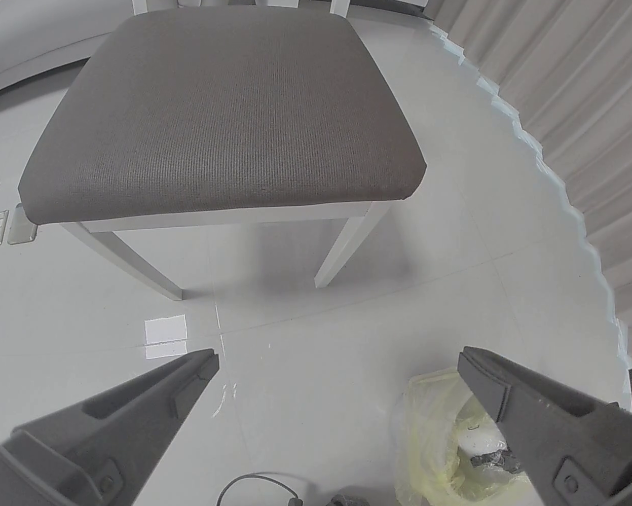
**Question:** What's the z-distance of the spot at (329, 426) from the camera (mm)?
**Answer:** 516 millimeters

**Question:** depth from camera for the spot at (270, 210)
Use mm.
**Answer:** 232 millimeters

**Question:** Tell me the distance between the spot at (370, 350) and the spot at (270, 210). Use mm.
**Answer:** 472 millimeters

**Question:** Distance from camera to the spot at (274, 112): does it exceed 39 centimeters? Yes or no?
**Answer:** no

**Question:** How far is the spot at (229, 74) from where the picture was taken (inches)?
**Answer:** 9 inches

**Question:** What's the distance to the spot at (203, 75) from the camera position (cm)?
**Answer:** 22 centimeters

